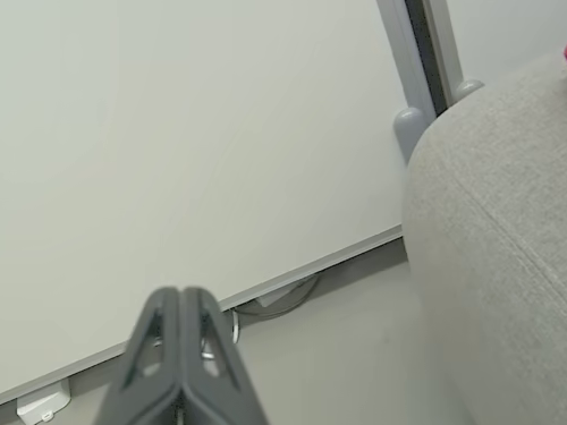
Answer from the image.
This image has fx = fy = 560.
(1) How far back from the lens is the surface at [358, 109]? Give it in mm. Leave out the unit.
Solution: 774
(2) Which one is more in the foreground, the surface at [265, 54] or the surface at [112, 334]?
Solution: surface at [265, 54]
(3) Depth reading at the surface at [128, 36]? Give it in mm. Leave out the unit.
Solution: 676
(4) Who's farther from the camera here, the surface at [392, 323] or the surface at [415, 190]?
Solution: surface at [392, 323]
(5) the depth at the surface at [361, 205]? Give it in mm. Leave out the unit.
Solution: 837
